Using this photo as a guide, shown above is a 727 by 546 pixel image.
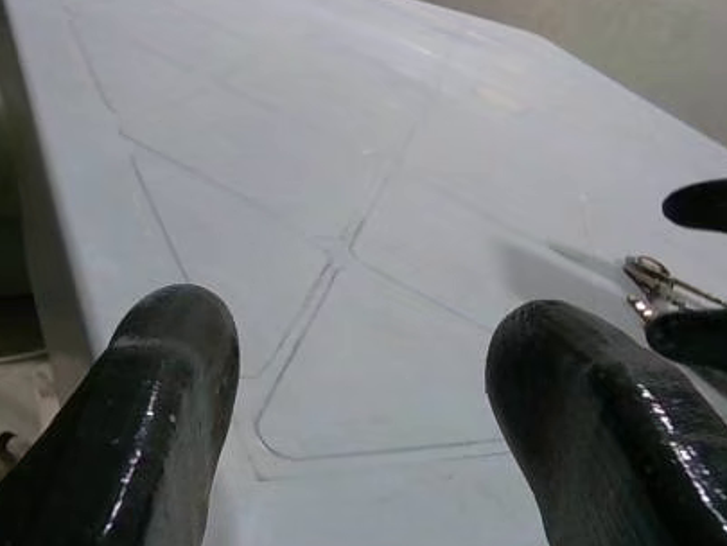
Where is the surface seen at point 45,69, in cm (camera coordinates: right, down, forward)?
(-15.6, -10.0, 34.6)

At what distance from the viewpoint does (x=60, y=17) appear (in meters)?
0.421

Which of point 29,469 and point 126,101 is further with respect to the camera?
point 126,101

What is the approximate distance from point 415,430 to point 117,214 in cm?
13.1

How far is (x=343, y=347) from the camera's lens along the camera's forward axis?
221mm

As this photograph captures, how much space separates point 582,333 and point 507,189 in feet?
1.074

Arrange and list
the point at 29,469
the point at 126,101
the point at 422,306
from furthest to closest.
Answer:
1. the point at 126,101
2. the point at 422,306
3. the point at 29,469

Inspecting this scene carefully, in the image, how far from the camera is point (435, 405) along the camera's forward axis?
0.213m

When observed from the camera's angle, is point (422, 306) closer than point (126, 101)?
Yes

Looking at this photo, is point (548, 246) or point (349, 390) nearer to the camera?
point (349, 390)

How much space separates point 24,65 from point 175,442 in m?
0.338

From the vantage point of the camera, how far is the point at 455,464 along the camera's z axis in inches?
7.58

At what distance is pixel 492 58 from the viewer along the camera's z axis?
76.3 centimetres

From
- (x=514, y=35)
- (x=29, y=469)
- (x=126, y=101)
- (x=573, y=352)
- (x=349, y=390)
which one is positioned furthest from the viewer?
(x=514, y=35)

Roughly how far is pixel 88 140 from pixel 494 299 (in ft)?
0.581

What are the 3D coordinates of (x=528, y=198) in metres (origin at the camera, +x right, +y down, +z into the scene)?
(0.091, -0.041, 0.409)

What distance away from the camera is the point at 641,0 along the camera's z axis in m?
1.141

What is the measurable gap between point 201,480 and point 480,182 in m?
0.345

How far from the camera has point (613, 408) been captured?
75mm

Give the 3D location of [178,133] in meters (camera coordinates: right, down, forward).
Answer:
(-0.083, -0.063, 0.323)

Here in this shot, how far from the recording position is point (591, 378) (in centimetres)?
8.0

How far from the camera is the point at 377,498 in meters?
0.171

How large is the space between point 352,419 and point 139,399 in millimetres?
130
